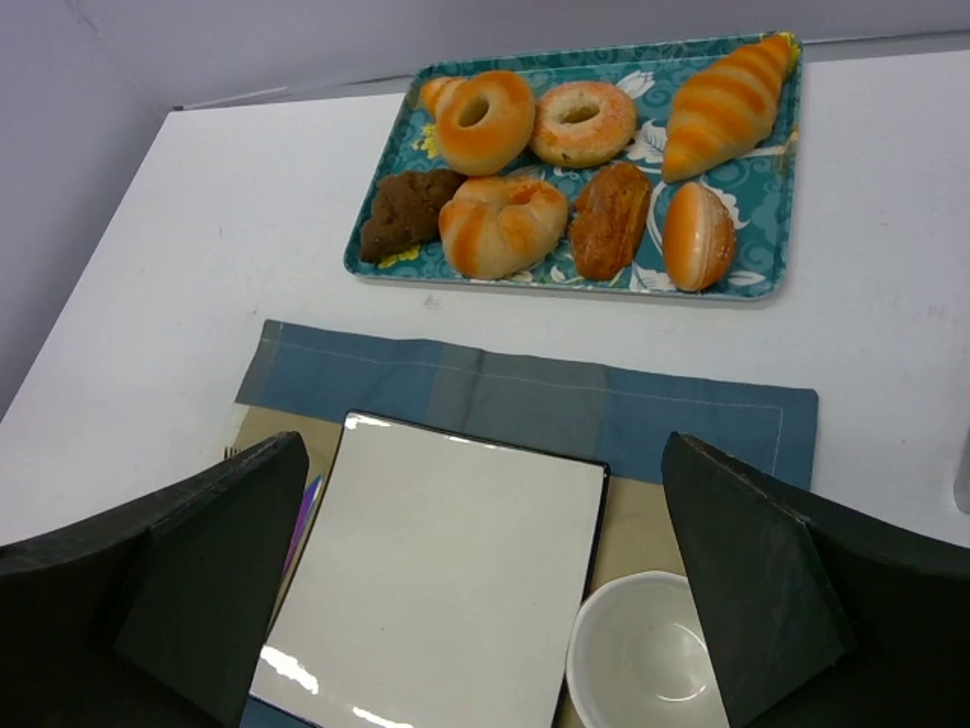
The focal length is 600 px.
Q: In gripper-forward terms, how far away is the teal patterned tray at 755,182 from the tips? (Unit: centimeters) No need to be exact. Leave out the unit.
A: 33
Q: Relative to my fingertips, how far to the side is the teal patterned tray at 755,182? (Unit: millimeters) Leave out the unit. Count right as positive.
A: 214
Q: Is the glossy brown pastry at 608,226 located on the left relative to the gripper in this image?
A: no
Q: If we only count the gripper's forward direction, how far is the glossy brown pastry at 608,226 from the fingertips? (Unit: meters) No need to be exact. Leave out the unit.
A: 0.30
